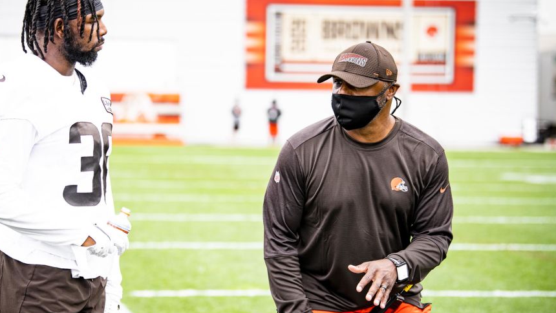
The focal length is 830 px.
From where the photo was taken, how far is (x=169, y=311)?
7393 mm

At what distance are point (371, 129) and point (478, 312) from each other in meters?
4.67

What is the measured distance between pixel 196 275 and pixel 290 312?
5784 millimetres

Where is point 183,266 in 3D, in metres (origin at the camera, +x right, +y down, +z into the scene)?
(-1.10, 1.27, 9.59)

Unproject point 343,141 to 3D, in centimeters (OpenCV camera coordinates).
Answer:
(28, -6, 359)

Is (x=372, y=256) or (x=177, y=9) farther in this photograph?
(x=177, y=9)

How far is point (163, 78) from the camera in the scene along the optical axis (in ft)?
120

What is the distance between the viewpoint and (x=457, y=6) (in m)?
38.8

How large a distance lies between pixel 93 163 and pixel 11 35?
34.7 meters

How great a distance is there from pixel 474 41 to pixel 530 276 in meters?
30.8

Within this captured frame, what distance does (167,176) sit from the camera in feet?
64.0

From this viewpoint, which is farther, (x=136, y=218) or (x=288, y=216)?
(x=136, y=218)

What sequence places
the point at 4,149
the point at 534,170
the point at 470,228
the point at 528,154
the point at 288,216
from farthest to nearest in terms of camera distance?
the point at 528,154
the point at 534,170
the point at 470,228
the point at 288,216
the point at 4,149

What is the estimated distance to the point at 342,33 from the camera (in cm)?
3777

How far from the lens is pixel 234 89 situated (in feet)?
124

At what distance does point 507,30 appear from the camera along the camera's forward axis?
3982 cm

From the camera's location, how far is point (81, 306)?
3.05 metres

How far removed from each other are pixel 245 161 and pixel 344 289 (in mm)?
21210

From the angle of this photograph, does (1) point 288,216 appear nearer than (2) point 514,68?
Yes

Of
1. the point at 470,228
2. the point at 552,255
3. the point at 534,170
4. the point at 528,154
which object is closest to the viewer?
the point at 552,255

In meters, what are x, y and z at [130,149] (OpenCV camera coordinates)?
(-5.08, -0.26, 28.48)

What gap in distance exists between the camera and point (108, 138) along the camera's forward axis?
10.5ft

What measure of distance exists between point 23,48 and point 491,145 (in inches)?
1475
